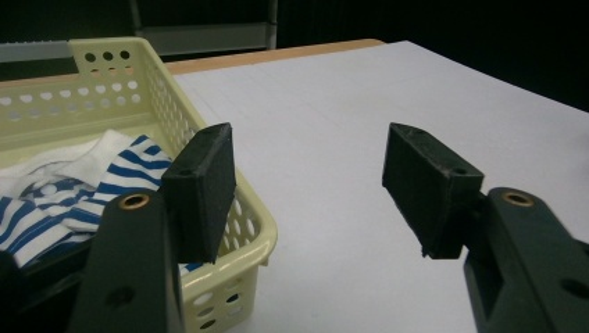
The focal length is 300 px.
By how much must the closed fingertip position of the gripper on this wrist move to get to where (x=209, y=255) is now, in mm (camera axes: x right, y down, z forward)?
(-28, 29, -25)

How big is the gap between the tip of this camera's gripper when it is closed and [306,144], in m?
0.23

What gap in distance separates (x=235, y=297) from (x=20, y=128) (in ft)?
0.94

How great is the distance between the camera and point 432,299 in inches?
8.14

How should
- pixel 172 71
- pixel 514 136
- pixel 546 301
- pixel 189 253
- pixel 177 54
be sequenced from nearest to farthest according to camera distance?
pixel 546 301, pixel 189 253, pixel 514 136, pixel 172 71, pixel 177 54

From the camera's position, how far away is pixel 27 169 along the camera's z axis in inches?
9.61

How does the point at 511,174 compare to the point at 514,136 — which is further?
the point at 514,136

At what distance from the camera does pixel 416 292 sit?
0.21 metres

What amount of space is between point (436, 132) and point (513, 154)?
9.1 centimetres

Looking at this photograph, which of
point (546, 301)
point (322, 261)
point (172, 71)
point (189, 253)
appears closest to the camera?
point (546, 301)

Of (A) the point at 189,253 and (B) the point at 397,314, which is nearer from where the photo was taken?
(A) the point at 189,253

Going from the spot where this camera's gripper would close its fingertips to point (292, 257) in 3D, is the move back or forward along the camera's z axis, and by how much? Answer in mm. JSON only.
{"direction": "forward", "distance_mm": 114}

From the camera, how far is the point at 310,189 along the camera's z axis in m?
0.28

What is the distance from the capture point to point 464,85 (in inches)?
20.82

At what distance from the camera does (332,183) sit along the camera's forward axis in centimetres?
28.8

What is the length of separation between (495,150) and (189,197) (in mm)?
398

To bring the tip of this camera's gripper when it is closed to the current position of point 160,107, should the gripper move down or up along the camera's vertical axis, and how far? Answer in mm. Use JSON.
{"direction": "up", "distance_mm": 53}

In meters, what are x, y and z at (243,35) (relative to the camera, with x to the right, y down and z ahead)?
(-0.291, -0.748, 1.710)

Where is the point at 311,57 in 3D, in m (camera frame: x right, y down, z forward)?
(0.031, -0.201, 0.553)

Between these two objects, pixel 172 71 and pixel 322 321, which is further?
pixel 172 71

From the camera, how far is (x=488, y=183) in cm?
31.3

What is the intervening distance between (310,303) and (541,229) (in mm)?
159

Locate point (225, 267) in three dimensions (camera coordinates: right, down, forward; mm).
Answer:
(-27, 40, 119)

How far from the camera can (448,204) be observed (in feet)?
0.26

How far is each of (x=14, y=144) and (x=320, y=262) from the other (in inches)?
11.86

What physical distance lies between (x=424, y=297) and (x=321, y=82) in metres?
0.35

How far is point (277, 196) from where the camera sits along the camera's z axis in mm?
269
